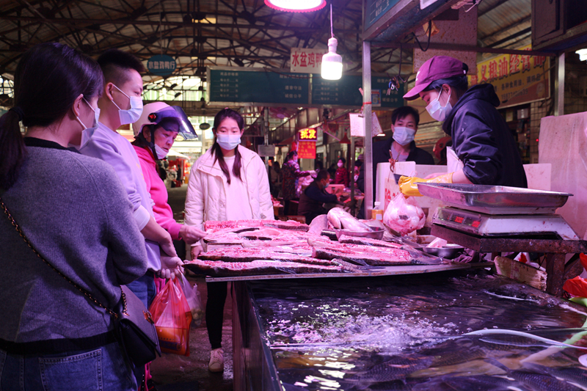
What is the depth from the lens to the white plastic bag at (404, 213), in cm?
243.6
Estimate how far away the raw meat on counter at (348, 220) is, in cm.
249.6
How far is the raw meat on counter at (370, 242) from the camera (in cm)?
211.3
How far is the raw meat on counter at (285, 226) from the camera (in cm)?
276.8
